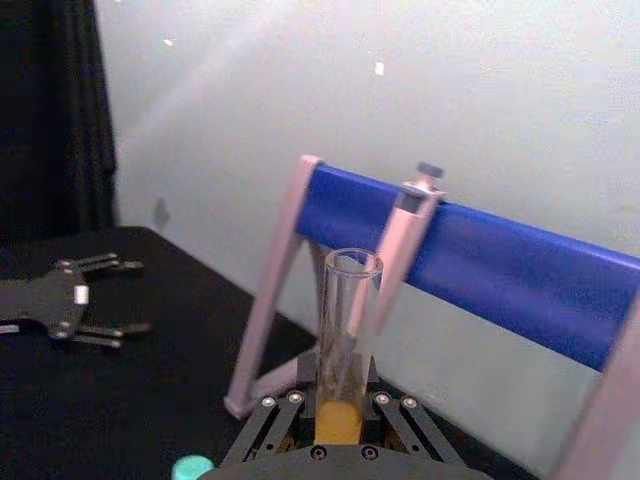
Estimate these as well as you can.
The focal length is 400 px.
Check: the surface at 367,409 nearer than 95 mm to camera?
nope
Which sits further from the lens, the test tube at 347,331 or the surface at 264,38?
the surface at 264,38
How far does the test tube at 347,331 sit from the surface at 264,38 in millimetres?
roughly 508 mm
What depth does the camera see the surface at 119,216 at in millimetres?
roughly 960 mm
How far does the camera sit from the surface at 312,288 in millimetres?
roughly 565 mm
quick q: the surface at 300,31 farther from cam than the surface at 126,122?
nope
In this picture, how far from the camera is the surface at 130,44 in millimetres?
roughly 754 mm
